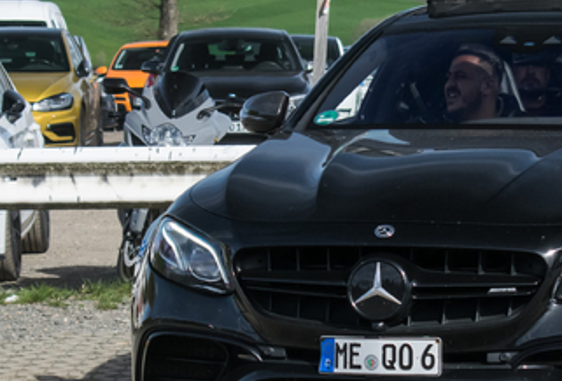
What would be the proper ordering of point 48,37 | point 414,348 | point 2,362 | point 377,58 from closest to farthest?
1. point 414,348
2. point 377,58
3. point 2,362
4. point 48,37

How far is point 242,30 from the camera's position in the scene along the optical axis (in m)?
19.1

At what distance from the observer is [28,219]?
12171mm

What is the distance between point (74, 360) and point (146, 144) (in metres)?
2.83

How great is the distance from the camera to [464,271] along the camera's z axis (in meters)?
4.95

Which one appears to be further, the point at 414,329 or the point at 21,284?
the point at 21,284

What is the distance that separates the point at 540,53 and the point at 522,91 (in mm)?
194

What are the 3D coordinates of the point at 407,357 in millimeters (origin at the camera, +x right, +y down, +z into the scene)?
(386, 512, 4953)

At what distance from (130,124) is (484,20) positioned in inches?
183

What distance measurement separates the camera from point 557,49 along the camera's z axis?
6.22m

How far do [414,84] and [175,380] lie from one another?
1.67 m

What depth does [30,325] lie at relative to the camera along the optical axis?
906cm

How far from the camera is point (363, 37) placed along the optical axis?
22.0 feet

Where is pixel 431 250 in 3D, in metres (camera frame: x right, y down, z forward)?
(0.46, 0.19, 4.97)

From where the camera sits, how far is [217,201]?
215 inches

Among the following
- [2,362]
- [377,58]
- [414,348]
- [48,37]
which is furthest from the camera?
[48,37]

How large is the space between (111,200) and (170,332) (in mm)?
4602

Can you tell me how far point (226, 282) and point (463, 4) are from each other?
6.66ft

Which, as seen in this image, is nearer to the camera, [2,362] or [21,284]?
[2,362]

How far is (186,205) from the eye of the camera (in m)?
5.56

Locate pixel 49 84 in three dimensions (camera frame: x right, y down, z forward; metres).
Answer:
(-2.75, -1.26, 19.59)

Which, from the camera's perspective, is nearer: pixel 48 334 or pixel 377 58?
pixel 377 58

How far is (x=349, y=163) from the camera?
5.59 m
